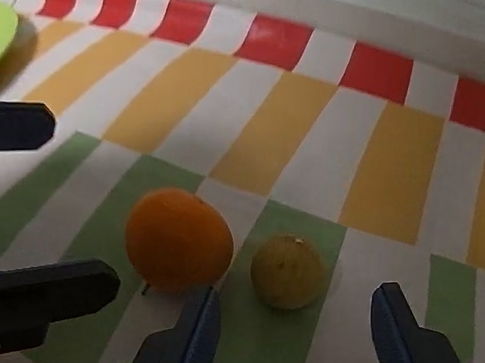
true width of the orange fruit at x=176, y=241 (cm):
4.0
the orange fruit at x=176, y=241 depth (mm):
142
